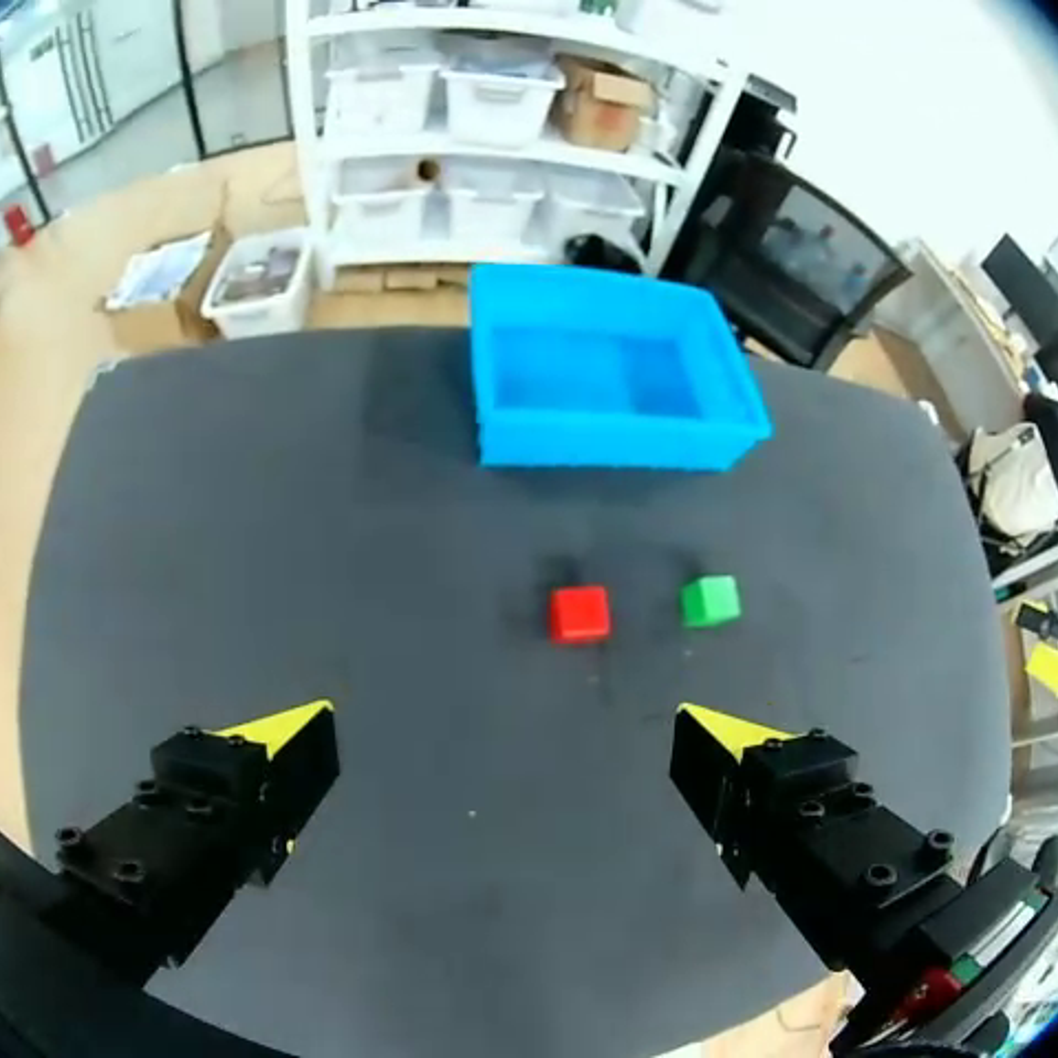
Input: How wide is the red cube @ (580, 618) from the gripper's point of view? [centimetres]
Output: 3.7
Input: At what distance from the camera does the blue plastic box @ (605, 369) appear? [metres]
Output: 0.400
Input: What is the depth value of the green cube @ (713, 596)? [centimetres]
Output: 30.4
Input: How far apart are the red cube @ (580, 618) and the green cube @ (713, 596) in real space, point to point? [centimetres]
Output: 10.2
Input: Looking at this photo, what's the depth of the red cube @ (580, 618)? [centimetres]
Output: 28.6
